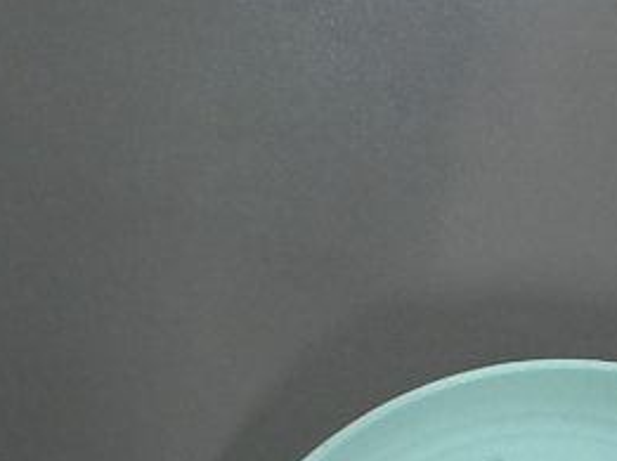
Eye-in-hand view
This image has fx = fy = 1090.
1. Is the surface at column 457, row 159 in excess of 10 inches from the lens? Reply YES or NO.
YES.
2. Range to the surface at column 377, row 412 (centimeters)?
30.4 centimeters.
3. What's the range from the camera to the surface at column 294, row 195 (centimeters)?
33.4 centimeters.
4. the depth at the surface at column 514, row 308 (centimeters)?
33.8 centimeters.
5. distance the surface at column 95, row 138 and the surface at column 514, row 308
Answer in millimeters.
138 millimeters.
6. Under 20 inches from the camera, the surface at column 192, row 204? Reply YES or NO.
YES.
